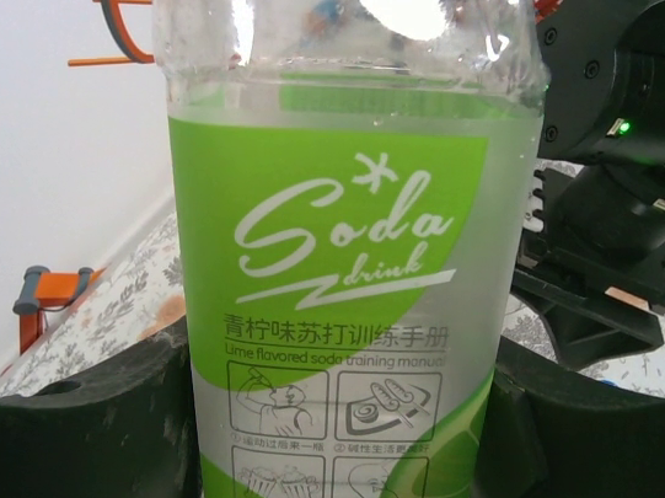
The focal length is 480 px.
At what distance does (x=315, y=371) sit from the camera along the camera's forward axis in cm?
7.4

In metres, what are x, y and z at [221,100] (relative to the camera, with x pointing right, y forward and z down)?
(-0.015, 0.062, -0.020)

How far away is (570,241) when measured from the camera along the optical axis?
0.25 m

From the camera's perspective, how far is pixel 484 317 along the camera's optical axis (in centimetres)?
7.6

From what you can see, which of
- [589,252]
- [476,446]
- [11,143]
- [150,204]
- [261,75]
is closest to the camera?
[261,75]

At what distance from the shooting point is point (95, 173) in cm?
61.6

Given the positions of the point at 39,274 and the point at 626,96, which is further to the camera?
the point at 39,274

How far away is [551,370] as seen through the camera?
3.41 inches

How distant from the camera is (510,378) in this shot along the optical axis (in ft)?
0.27

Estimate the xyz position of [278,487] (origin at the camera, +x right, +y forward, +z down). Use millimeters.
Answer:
(-9, 83, 41)

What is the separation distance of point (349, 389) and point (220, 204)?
35mm

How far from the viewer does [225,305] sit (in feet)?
0.24

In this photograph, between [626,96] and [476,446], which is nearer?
[476,446]

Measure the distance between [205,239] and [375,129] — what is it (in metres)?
0.03

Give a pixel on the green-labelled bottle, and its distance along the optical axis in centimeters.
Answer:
[346, 250], 6.6 centimeters

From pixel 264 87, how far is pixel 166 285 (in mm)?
572

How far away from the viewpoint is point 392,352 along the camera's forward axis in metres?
0.07

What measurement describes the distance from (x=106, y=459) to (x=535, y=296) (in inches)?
10.04
